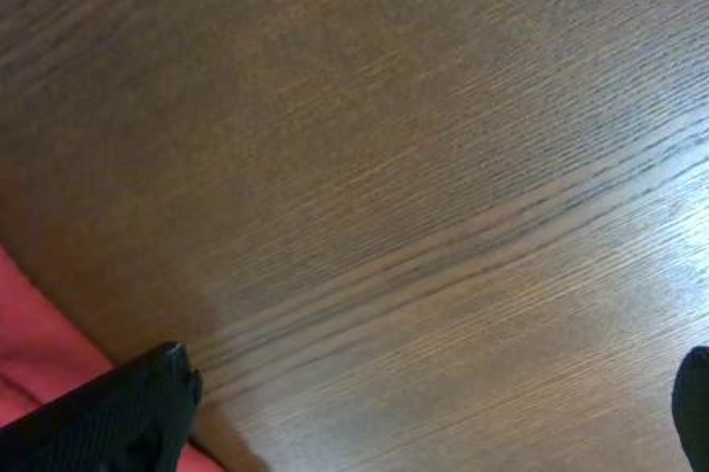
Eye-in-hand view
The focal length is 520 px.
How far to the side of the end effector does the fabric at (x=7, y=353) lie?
0.172 m left

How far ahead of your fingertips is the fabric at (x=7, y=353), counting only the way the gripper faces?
approximately 0.087 m

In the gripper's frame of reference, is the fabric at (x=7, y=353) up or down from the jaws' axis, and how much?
0.078 m down

